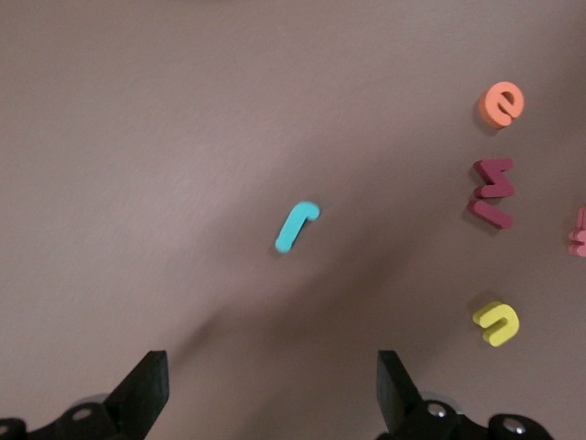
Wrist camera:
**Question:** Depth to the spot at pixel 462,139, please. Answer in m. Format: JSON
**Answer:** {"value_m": 0.222}

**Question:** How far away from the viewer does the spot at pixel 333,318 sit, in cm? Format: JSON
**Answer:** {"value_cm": 21.8}

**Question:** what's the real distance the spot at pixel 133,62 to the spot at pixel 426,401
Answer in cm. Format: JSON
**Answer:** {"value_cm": 21.8}

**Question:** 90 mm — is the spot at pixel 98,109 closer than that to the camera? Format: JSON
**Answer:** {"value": false}

